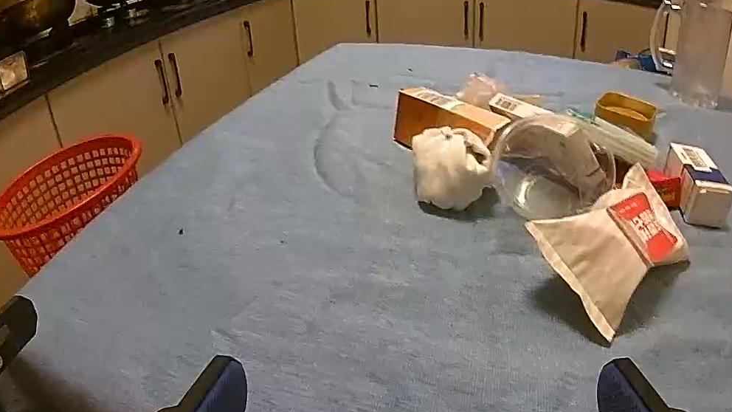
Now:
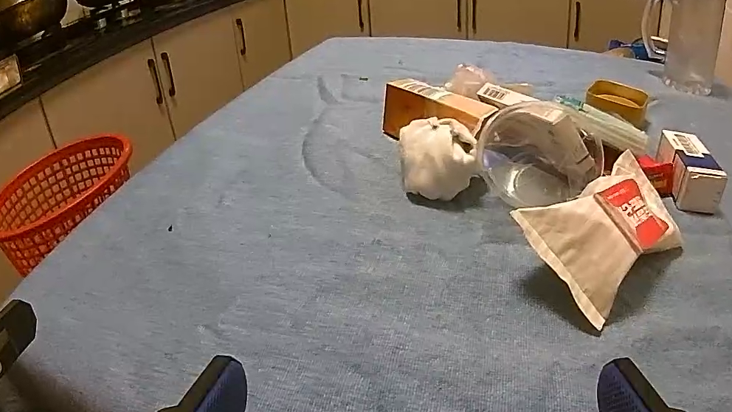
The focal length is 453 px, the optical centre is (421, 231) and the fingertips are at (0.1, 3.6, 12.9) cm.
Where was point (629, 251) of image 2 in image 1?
[639, 264]
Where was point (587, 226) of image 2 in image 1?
[600, 239]
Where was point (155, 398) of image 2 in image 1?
[165, 400]
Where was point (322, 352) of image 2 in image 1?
[337, 359]
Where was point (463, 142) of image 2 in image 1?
[477, 152]
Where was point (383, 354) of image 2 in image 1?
[398, 361]
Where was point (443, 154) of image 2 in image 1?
[456, 164]
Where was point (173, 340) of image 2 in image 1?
[186, 343]
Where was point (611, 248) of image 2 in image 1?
[622, 261]
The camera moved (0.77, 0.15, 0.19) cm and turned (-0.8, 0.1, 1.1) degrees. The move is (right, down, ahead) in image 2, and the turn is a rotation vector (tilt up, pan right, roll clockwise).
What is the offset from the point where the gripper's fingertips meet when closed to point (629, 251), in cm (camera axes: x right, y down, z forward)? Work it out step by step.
Same point in image 1: (639, 264)
Lens distortion: too large to triangulate
Estimated depth: about 21.5 cm
Right of the camera: about 10.6 cm
Down from the camera: about 1.0 cm
Offset = (right, down, depth) - fingertips = (10.6, 1.0, 21.5) - (0.1, 3.6, 12.9) = (10.5, -2.6, 8.6) cm
If I closed now, would that point be between the fingertips? no
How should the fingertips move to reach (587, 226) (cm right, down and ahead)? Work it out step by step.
Same point in image 1: (600, 239)
Lens distortion: too large to triangulate
Estimated depth: about 22.2 cm
Right of the camera: about 8.5 cm
Down from the camera: about -0.3 cm
Offset = (right, down, depth) - fingertips = (8.5, -0.3, 22.2) - (0.1, 3.6, 12.9) = (8.4, -3.9, 9.3) cm
If I closed now, would that point be between the fingertips? no
